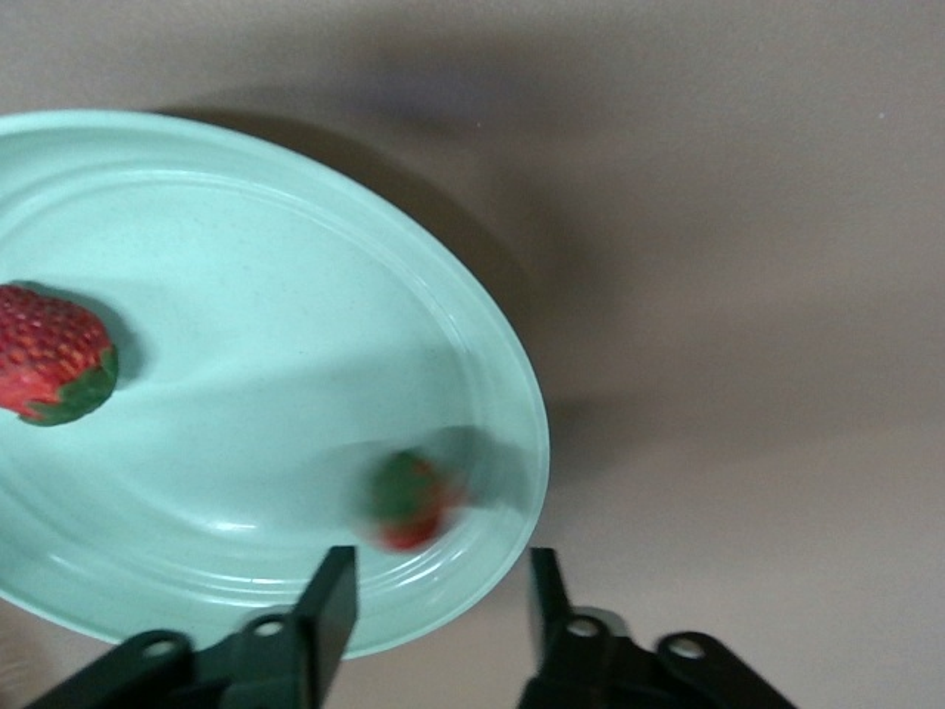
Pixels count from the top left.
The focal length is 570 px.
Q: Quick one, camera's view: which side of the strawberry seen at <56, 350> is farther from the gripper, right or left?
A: left
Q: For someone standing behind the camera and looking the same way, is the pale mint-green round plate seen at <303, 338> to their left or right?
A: left
